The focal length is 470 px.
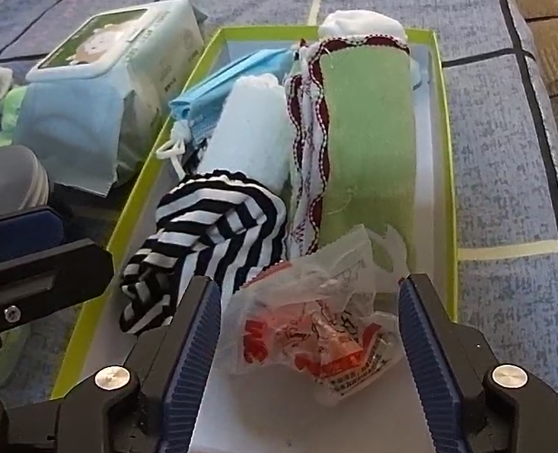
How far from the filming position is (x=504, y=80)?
270mm

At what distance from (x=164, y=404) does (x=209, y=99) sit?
0.668ft

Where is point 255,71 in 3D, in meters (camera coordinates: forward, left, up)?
(0.269, 0.015, 0.092)

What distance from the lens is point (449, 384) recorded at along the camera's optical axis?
0.257 feet

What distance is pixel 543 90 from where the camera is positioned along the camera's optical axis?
263mm

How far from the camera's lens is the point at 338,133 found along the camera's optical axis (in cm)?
18.6

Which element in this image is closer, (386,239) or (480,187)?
(386,239)

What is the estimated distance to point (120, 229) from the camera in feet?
0.727

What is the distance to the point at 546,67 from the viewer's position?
0.410 metres

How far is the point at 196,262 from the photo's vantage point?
190mm

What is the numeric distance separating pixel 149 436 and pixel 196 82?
0.251 meters

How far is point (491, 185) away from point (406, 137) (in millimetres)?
75

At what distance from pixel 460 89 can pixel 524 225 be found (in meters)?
0.116

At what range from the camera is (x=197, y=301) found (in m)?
0.107

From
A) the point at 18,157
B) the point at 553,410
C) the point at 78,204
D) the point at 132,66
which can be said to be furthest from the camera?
the point at 78,204

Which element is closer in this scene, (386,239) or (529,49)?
(386,239)

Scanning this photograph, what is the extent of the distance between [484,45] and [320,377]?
26.4 cm

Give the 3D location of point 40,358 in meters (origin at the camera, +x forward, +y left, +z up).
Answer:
(0.217, 0.124, -0.072)

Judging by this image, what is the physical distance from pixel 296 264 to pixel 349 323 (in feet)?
0.096

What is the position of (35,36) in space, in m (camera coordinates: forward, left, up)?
(0.429, 0.269, 0.197)

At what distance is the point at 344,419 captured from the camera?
181 mm

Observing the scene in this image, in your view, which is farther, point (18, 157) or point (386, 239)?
point (18, 157)

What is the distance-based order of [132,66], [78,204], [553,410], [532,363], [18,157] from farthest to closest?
[78,204] > [132,66] > [18,157] > [532,363] > [553,410]
